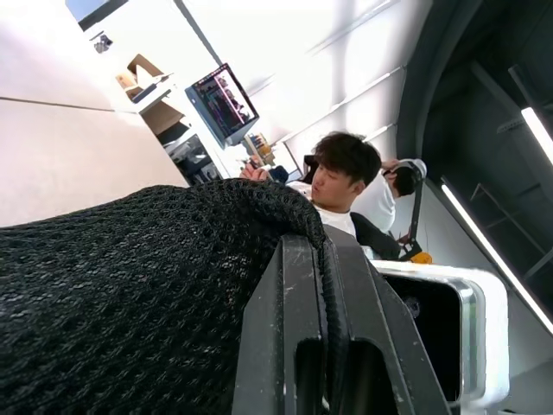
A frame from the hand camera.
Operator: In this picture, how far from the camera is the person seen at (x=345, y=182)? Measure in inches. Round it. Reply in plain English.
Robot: The person seen at (x=345, y=182) sits 38 in from the camera.
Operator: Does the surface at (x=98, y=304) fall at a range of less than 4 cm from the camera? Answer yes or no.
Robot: No
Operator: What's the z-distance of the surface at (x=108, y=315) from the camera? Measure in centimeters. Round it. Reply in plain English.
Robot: Along the camera's viewing axis, the surface at (x=108, y=315) is 8 cm out.
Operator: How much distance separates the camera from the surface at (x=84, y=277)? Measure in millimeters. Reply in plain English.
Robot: From the viewpoint of this photo, the surface at (x=84, y=277) is 83 mm away.
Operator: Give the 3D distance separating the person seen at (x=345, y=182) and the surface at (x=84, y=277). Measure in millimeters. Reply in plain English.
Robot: As the crow flies, the person seen at (x=345, y=182) to the surface at (x=84, y=277) is 912 mm.
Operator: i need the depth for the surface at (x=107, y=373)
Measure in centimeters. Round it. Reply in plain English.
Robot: From where the picture was taken, the surface at (x=107, y=373) is about 7 cm away.
